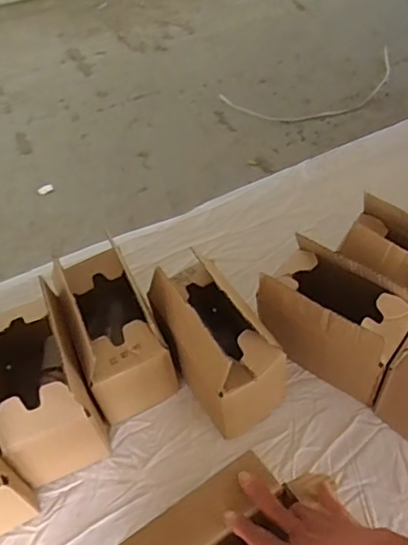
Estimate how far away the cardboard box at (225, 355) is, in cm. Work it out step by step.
Opposite edges: (157, 266), (265, 418)
Actual size: about 23.2 cm
Size in pixels = sqrt((265 - 157)^2 + (418 - 266)^2) = 186 px
Focal length: about 540 px
Distance from the camera = focal length * actual size / size in pixels = 540 * 23.2 / 186 = 67.4 cm
